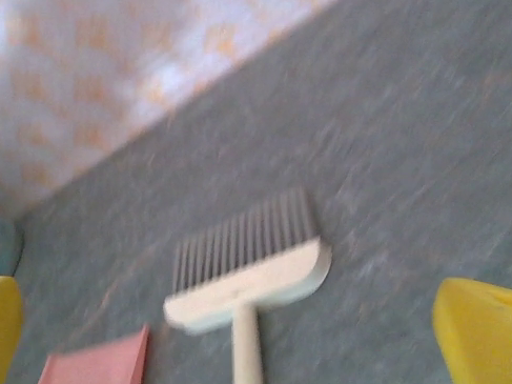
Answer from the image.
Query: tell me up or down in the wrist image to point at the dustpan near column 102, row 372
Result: down
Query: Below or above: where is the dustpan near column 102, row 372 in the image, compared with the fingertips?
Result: below
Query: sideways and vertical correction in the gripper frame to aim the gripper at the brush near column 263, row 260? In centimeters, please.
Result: right 3.2, then down 18.3
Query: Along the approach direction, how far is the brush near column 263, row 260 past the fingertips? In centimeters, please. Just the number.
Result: 21.7
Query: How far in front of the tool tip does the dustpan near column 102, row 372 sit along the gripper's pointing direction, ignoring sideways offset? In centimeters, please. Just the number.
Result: 19.3
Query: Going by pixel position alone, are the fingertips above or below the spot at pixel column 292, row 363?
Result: above
